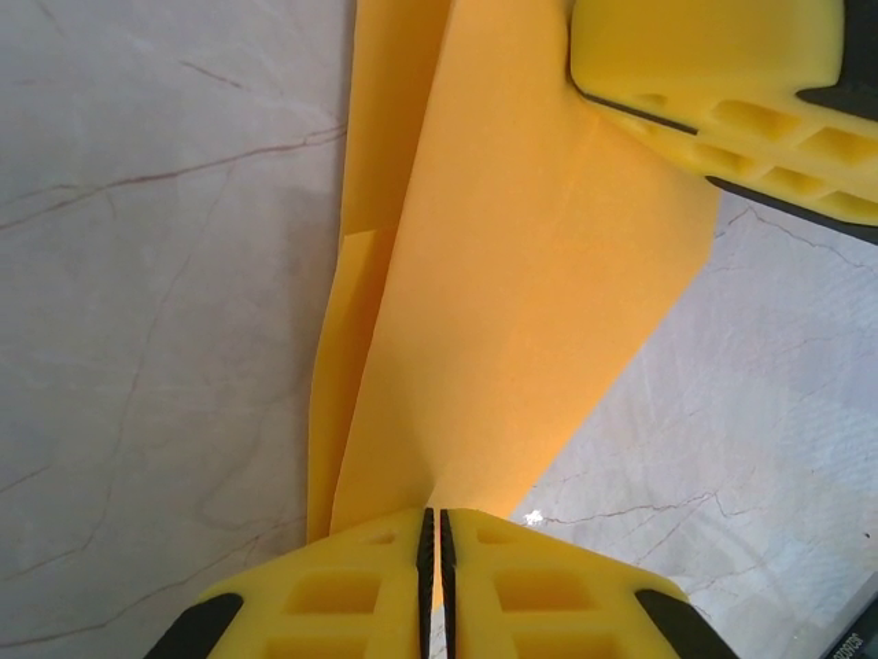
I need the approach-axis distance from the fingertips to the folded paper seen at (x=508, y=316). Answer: It's 0.8 in.
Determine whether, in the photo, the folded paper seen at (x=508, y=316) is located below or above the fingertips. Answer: In the photo, the folded paper seen at (x=508, y=316) is above the fingertips.
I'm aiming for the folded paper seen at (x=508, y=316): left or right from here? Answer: Easy: right.
